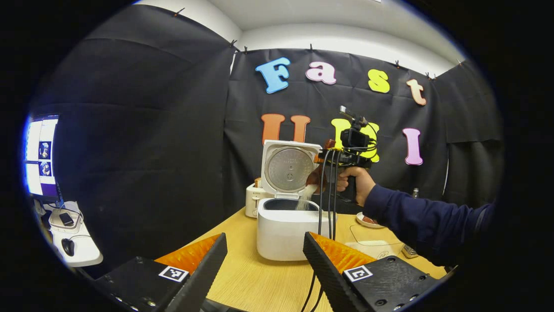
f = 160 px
Q1. How far does the camera sit from the surface at (380, 174)?
A1. Around 34.9 in.

Q2. The surface at (381, 112) to the square black-and-white markers at (173, 273), how far?
A2. Around 48.7 in.

Q3. Tell me the distance between the table at (256, 284) and the open rice cooker at (284, 228).
A3. Around 7.0 in.

Q4. Is the square black-and-white markers at (173, 273) nearer than 1 in to the camera or not? Return a boolean.
A4. False

